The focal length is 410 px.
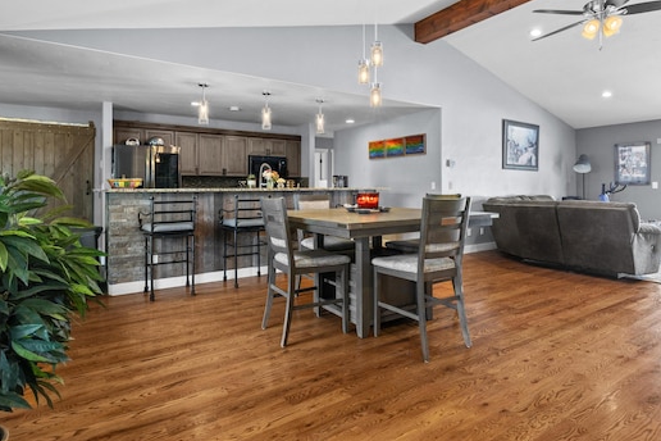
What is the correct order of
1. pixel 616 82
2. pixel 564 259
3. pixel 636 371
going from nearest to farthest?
pixel 636 371
pixel 564 259
pixel 616 82

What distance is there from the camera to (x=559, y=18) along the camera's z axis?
500cm

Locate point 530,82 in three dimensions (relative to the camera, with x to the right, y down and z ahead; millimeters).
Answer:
(3387, -2327, 6762)

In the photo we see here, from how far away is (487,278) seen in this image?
4.65m

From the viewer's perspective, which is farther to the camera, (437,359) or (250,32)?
(250,32)

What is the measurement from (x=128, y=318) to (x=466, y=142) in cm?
524

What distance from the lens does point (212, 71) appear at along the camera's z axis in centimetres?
426

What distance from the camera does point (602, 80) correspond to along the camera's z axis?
6289 millimetres

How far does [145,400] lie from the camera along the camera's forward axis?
2093 millimetres

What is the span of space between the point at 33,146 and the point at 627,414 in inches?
292

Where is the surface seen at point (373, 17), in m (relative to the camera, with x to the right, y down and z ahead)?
(0.52, -2.44, 4.83)

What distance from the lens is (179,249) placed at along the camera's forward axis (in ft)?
14.7

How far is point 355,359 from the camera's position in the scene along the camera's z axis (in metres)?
2.52

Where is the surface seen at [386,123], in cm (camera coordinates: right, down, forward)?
(100, -173, 725)

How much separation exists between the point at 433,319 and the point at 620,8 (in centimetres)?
302

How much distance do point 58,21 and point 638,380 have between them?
4.57 meters

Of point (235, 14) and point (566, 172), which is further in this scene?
point (566, 172)

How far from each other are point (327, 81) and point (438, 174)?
7.67ft

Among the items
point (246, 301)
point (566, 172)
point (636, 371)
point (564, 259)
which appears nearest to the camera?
point (636, 371)

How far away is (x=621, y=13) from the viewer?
3378mm

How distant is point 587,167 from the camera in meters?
7.73

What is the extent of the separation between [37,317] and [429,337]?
7.69 ft

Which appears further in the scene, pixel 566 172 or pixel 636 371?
pixel 566 172
